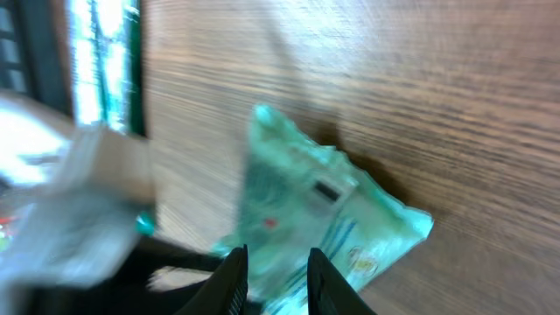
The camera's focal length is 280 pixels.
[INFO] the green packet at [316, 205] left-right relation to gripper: right
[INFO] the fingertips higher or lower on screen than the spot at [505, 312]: higher
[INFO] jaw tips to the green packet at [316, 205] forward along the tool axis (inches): 1.0
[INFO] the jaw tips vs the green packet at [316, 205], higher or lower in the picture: lower
